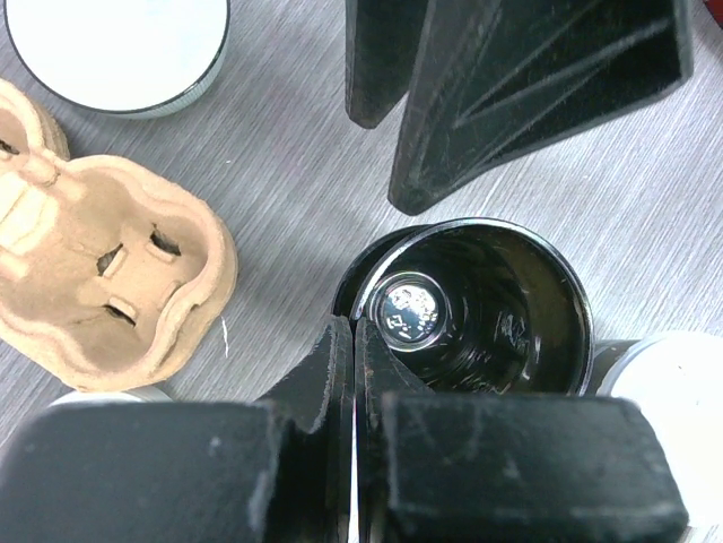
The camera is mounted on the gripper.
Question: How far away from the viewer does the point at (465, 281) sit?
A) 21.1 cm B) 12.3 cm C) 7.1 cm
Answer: A

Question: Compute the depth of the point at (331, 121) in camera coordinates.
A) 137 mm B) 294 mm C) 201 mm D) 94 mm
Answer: B

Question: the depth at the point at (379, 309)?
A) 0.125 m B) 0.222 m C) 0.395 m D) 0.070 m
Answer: B

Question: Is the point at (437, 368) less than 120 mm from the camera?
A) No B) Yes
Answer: A

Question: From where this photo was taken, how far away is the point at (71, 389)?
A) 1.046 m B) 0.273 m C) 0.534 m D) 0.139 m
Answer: B

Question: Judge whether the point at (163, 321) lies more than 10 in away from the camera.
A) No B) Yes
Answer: A

